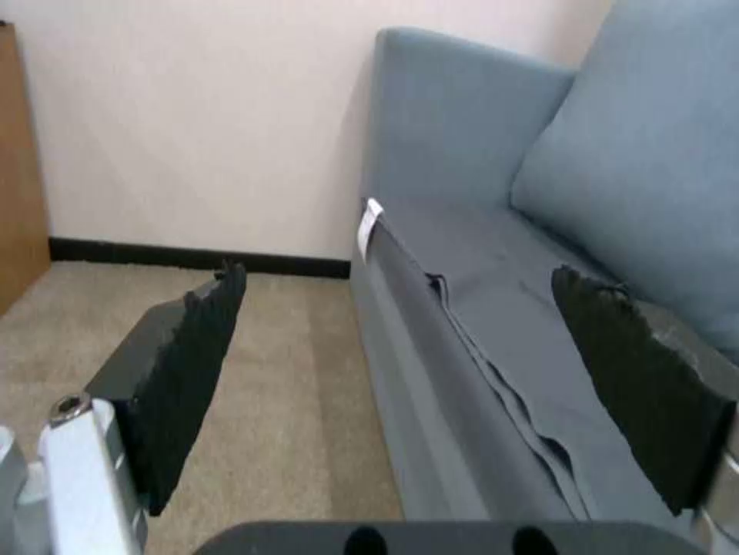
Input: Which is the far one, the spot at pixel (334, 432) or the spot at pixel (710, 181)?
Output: the spot at pixel (334, 432)
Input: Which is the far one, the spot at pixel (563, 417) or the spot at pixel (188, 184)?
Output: the spot at pixel (188, 184)
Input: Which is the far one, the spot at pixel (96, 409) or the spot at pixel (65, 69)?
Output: the spot at pixel (65, 69)
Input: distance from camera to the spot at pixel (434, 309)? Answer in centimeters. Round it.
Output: 52 cm
